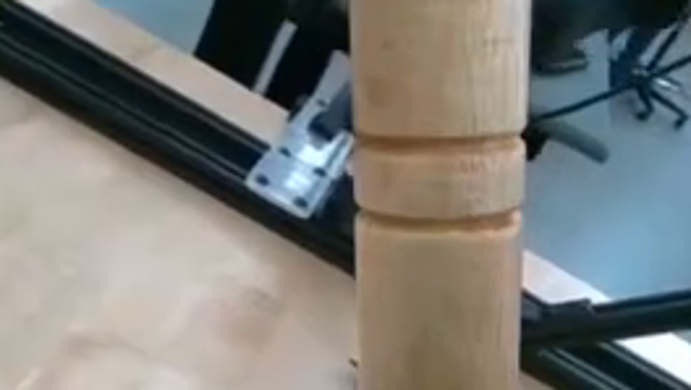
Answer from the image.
In the comparison between the spot at 158,323 and the spot at 221,160, the closer to the camera is the spot at 158,323.
In the comparison between the spot at 249,189 and the spot at 480,388, the closer to the camera is the spot at 480,388.
In the comparison between the spot at 480,82 and the spot at 87,283, the closer to the camera is the spot at 480,82.
The spot at 85,226 appears at a camera distance of 0.497m.
distance from the spot at 249,189 to the spot at 87,283 is roughly 0.151m
